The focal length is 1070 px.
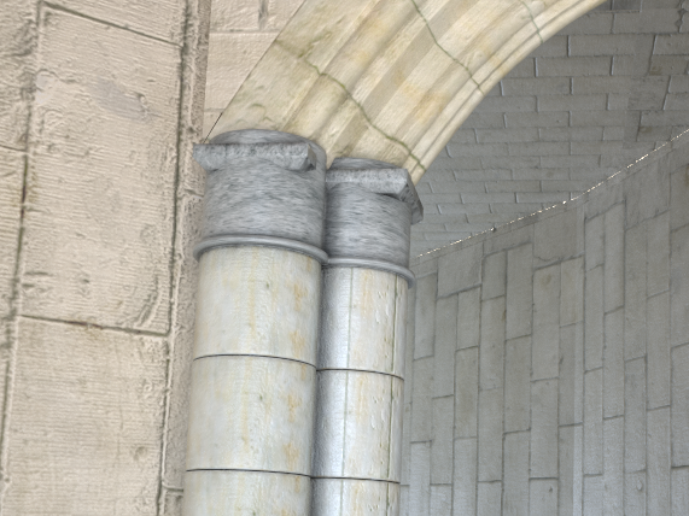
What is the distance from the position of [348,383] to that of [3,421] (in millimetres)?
696

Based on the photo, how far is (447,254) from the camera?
8516 mm

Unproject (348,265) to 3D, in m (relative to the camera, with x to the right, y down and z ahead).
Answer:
(0.01, 0.02, 2.34)

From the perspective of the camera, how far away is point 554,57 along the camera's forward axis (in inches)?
210

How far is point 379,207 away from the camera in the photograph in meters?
2.39

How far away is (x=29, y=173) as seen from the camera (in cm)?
232

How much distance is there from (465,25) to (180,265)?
33.3 inches

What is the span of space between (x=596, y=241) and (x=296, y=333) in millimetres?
5018

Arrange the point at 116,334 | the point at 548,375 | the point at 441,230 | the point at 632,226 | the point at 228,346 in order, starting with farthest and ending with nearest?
the point at 441,230 > the point at 548,375 > the point at 632,226 > the point at 116,334 > the point at 228,346

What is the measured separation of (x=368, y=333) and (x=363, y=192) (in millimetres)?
316

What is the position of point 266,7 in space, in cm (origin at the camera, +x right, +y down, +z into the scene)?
(-17, -54, 244)

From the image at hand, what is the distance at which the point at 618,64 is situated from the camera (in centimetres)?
536

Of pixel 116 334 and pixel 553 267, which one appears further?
pixel 553 267

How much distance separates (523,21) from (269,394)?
1.04 m

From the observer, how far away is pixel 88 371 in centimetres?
229

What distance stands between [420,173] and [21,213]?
873 mm

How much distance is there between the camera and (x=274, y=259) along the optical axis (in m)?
2.23

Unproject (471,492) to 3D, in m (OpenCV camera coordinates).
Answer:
(0.92, 1.71, 7.67)

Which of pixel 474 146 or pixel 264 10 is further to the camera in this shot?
pixel 474 146

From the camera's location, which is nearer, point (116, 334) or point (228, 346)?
point (228, 346)

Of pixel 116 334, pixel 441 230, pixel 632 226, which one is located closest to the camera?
pixel 116 334

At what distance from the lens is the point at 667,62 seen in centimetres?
530

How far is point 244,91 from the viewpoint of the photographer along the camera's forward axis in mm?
2398
